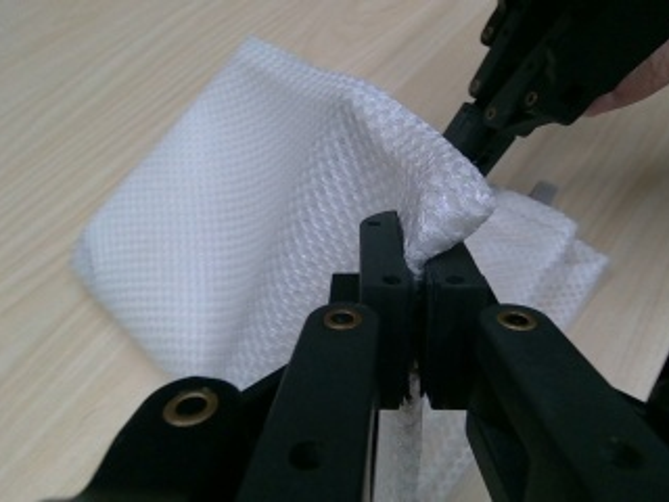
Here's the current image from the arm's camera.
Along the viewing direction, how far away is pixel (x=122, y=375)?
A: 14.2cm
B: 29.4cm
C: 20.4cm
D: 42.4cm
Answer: C
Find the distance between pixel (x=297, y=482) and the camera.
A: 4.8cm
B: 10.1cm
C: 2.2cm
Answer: A
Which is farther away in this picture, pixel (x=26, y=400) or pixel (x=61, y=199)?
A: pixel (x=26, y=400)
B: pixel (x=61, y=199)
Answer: B
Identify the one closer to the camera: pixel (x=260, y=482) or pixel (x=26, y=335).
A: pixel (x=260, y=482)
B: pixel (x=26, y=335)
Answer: A
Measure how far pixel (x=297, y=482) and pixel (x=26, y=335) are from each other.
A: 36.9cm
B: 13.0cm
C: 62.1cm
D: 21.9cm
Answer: D
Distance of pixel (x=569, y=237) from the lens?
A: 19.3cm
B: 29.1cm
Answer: A
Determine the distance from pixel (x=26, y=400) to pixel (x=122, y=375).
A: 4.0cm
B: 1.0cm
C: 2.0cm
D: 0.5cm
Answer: A
